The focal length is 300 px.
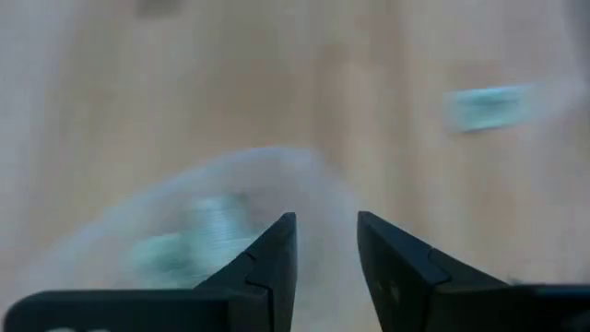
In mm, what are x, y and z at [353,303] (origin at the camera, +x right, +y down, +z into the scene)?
(33, 80, 176)

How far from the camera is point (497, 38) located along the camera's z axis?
0.242 metres

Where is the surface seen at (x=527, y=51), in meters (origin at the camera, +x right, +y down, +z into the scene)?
(0.188, -0.097, 0.241)

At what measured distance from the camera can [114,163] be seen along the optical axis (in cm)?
19.0

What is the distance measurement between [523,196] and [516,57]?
0.116 metres

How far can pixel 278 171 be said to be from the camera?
196mm

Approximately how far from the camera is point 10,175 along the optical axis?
0.184 metres

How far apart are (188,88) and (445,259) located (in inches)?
7.67

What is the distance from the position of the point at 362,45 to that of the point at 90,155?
20.7 centimetres

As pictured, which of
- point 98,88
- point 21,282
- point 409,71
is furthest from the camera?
point 409,71

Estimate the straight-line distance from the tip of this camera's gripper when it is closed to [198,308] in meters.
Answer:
0.077

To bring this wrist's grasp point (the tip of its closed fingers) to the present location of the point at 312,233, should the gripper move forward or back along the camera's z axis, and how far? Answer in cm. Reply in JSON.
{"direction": "forward", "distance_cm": 7.7}

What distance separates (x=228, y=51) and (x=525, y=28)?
9.72 inches

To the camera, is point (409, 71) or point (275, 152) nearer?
point (275, 152)

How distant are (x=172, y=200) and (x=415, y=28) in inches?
8.86

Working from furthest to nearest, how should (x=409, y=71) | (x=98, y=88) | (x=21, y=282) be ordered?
(x=409, y=71)
(x=98, y=88)
(x=21, y=282)

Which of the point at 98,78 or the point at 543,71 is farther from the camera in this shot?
the point at 543,71

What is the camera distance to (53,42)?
0.697 ft

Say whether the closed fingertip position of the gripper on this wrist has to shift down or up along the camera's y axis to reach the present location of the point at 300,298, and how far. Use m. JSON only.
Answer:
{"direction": "down", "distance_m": 0.057}

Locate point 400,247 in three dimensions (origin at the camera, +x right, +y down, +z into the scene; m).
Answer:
(0.026, 0.020, 0.076)

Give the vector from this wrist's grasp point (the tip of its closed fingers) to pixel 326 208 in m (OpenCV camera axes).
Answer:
(0.009, 0.006, 0.082)

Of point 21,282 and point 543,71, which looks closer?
point 21,282

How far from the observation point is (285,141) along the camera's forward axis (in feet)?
0.665

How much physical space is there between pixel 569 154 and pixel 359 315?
0.193m

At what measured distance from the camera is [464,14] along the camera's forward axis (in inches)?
9.74

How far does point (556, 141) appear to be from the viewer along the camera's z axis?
218 mm

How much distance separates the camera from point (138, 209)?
0.183 metres
